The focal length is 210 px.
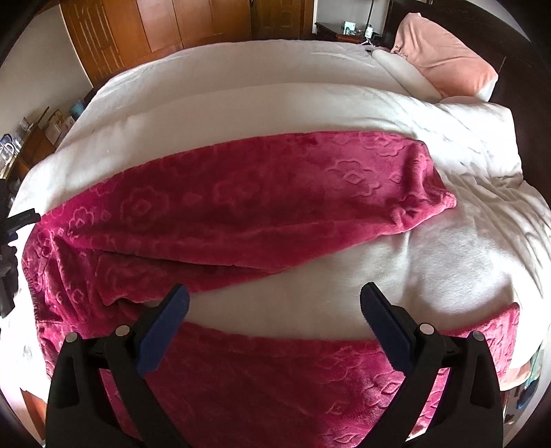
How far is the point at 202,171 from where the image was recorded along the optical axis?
0.947ft

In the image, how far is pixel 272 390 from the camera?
19.2 centimetres

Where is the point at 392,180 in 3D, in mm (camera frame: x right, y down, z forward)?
(184, -70, 291)

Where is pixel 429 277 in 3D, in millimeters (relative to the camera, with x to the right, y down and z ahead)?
(213, 71, 230)

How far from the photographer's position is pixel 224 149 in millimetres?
299

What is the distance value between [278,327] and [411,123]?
45.3 cm

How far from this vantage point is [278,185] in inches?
11.21

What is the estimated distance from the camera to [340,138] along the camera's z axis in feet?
1.025

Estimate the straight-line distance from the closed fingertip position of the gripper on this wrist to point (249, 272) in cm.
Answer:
11.8

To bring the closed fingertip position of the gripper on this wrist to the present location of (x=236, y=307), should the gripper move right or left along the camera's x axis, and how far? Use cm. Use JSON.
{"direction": "left", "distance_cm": 4.5}

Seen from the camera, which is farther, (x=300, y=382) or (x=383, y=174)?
(x=383, y=174)

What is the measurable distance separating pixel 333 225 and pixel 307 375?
0.183 metres

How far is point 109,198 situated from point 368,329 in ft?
1.406

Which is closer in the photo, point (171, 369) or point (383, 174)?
point (171, 369)

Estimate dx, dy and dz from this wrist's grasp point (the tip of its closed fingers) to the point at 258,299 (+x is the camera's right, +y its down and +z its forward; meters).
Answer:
(-0.020, 0.049, 0.107)

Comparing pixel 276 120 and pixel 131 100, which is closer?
pixel 276 120

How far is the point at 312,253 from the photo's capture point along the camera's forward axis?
244mm

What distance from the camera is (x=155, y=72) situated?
0.785 m

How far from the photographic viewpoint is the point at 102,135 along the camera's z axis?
0.338 meters

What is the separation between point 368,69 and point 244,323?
1.123m

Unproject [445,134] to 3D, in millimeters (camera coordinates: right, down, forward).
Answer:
(399, -212, 344)

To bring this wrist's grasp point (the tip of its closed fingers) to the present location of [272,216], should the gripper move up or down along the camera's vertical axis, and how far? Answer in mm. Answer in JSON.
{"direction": "up", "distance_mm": 47}

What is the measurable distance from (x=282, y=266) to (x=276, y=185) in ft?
0.361

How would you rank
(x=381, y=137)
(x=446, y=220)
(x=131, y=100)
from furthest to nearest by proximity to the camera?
(x=131, y=100), (x=381, y=137), (x=446, y=220)

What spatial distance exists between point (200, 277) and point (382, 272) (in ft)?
0.746

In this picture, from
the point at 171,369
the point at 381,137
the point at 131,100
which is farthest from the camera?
the point at 131,100

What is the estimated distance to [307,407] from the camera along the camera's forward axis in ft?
0.601
